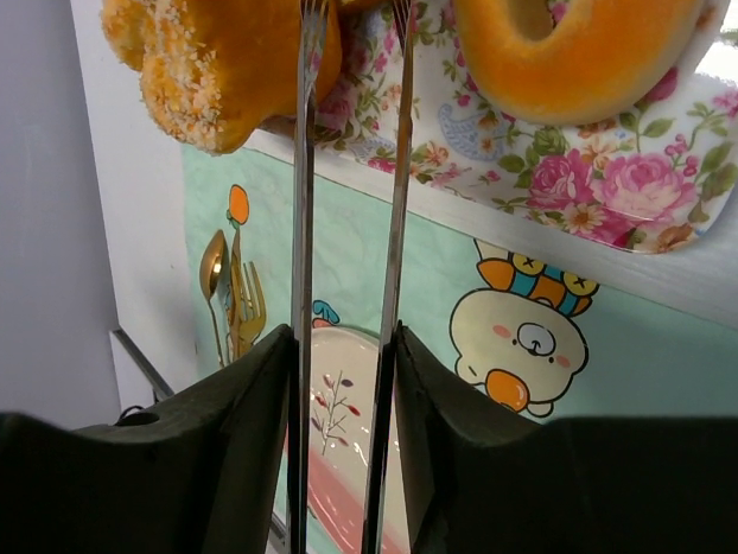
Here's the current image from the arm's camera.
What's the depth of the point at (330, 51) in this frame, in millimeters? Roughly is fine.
233
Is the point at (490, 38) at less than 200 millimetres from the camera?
yes
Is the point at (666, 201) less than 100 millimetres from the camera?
no
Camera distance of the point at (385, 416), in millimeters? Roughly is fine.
132
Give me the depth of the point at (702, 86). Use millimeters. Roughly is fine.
155
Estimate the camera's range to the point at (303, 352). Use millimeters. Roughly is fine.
132
